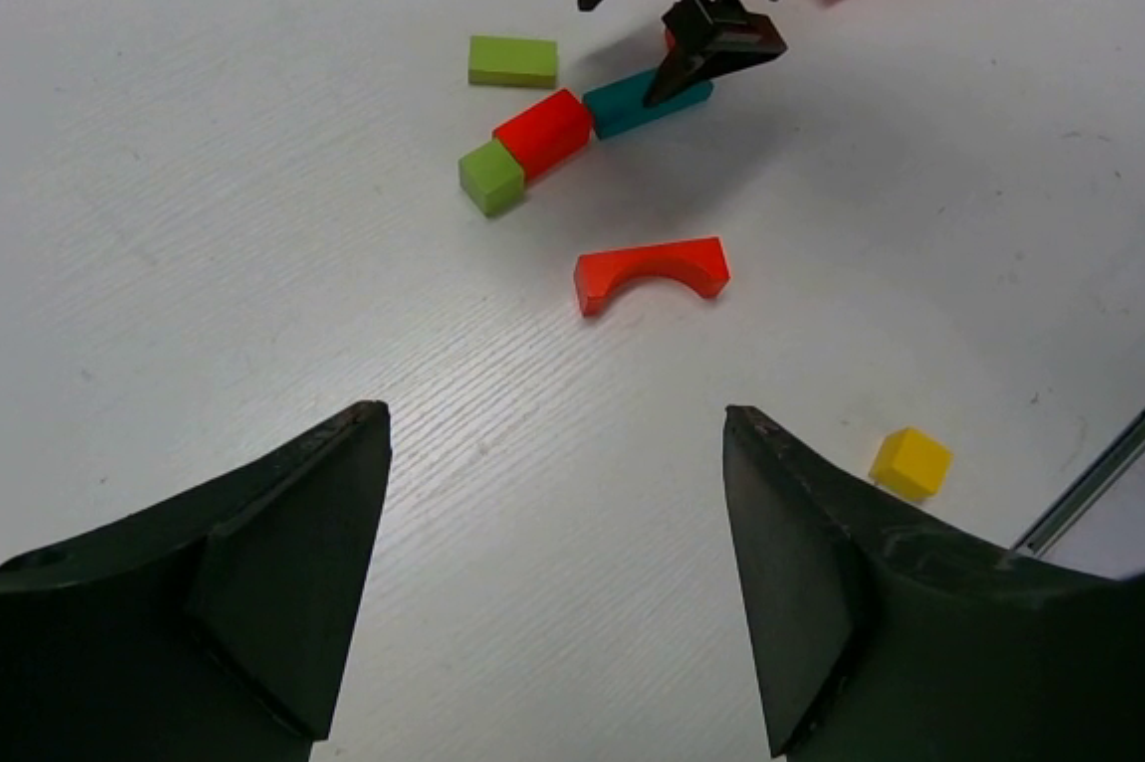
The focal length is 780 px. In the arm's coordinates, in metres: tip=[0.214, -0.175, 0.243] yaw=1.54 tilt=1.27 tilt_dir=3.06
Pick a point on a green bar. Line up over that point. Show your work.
Green bar: pixel (512, 60)
Going straight down, the gripper lands at: (495, 551)
Error right in the image ≈ -0.004 m
Error up in the image ≈ 0.268 m
Image right, in the arm's axes = (cos(yaw), sin(yaw)) = (cos(1.54), sin(1.54)) = (0.031, 1.000)
Image up, in the arm's axes = (-sin(yaw), cos(yaw)) = (-1.000, 0.031)
Move = error right * image right + error up * image up = -0.004 * (0.031, 1.000) + 0.268 * (-1.000, 0.031) = (-0.268, 0.004) m
New position = tip + move = (0.214, -0.175) + (-0.268, 0.004) = (-0.054, -0.171) m
Length of the move = sqrt((-0.268)^2 + 0.004^2) = 0.268 m
Already lined up (within 0.02 m)? 0.268 >= 0.02, so no
